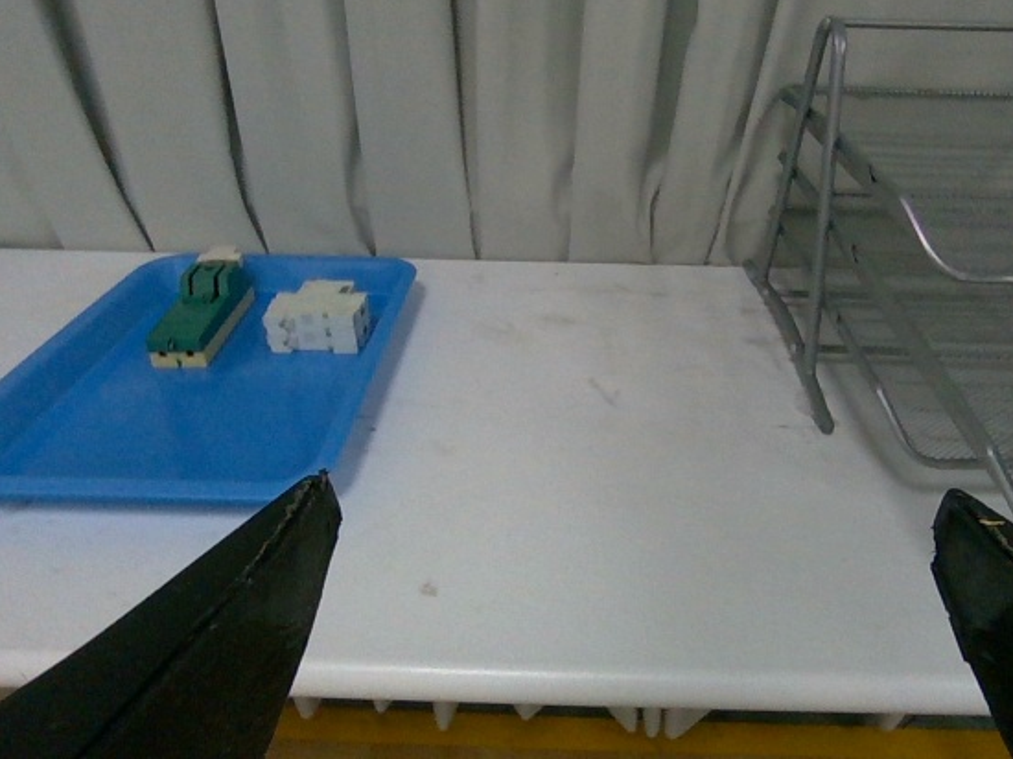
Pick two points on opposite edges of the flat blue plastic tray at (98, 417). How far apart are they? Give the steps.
True size ≈ 26.0 cm
Opposite edges: (6, 376), (371, 382)
Apparent size = √((371 − 6)² + (382 − 376)²) = 365 px
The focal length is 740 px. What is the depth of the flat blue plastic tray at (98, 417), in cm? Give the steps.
Depth = focal length × true size ÷ apparent size = 740 × 26.0 ÷ 365 = 52.7 cm
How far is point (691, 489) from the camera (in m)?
0.48
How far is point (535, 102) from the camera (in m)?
0.66
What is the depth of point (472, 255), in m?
0.76
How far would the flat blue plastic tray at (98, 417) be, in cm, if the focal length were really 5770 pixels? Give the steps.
Depth = focal length × true size ÷ apparent size = 5770 × 26.0 ÷ 365 = 411.0 cm
